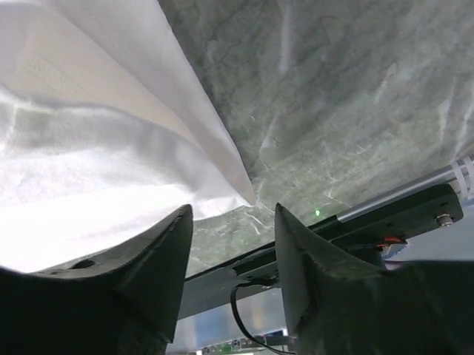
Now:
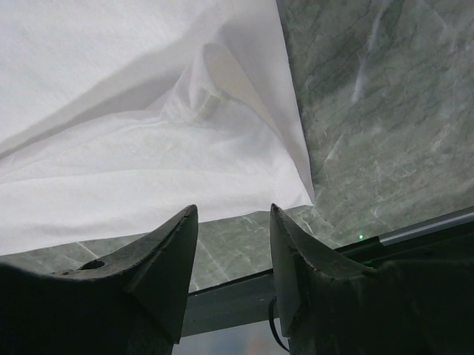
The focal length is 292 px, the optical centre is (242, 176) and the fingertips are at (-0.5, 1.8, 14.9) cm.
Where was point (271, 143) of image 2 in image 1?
[176, 148]
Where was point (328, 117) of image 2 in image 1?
[252, 96]
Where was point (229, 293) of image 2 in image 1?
[191, 286]
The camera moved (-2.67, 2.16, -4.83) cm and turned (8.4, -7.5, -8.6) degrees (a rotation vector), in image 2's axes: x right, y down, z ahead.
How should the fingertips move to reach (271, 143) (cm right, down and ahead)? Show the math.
Same point in image 1: (176, 148)
Lens distortion: small
Without the rotation = (176, 148) rotated by (-8.4, 7.5, 8.6) degrees = (217, 184)
Shift in x = 217 - 271 = -54 px
Pixels from centre = 217 - 242 = -25 px
Depth = (focal length · move right - pixels from centre · move ahead) / shift = (292 · (-2.67) - (-25) · (-4.83)) / (-54) = (-779.64 - 120.75) / (-54) = -900.39 / (-54) = 16.7 cm
Right of the camera = (x - centre x) · depth / focal length = (271 - 242) · 16.7 / 292 = 1.7 cm
Down from the camera = (y - centre y) · depth / focal length = (143 - 176) · 16.7 / 292 = -1.9 cm
Offset = (right, down, depth) - fingertips = (1.7, -1.9, 16.7) - (-0.5, 1.8, 14.9) = (2.2, -3.7, 1.8) cm
If I closed now, would that point be between the fingertips? no
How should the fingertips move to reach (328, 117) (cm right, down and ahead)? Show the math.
Same point in image 1: (252, 96)
Lens distortion: small
Without the rotation = (252, 96) rotated by (-8.4, 7.5, 8.6) degrees = (298, 145)
Shift in x = 298 - 328 = -30 px
Pixels from centre = 298 - 242 = 56 px
Depth = (focal length · move right - pixels from centre · move ahead) / shift = (292 · (-2.67) - 56 · (-4.83)) / (-30) = (-779.64 - (-270.48)) / (-30) = -509.16 / (-30) = 17.0 cm
Right of the camera = (x - centre x) · depth / focal length = (328 - 242) · 17.0 / 292 = 5.0 cm
Down from the camera = (y - centre y) · depth / focal length = (117 - 176) · 17.0 / 292 = -3.4 cm
Offset = (right, down, depth) - fingertips = (5.0, -3.4, 17.0) - (-0.5, 1.8, 14.9) = (5.5, -5.2, 2.1) cm
If I closed now, would that point be between the fingertips? no
